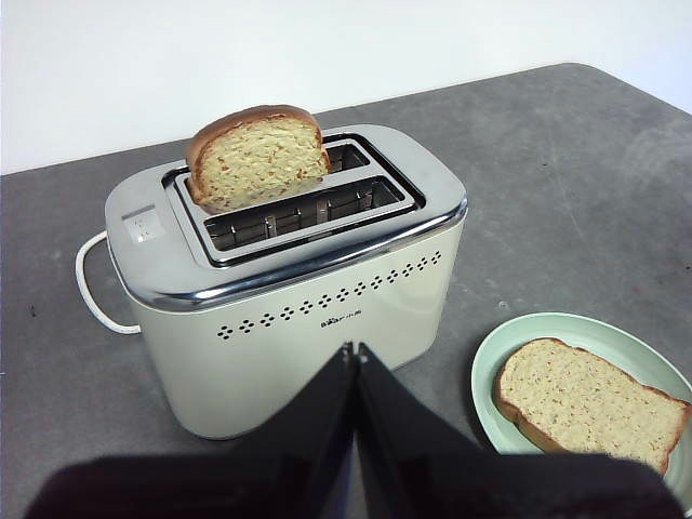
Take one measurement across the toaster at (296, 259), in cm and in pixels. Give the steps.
Actual span ≈ 24.2 cm
Endpoints: (139, 323), (465, 192)
Apparent span = √((465 - 139)² + (323 - 192)²) = 351 px
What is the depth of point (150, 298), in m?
0.29
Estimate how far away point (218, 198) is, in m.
0.36
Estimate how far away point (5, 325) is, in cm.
49.0
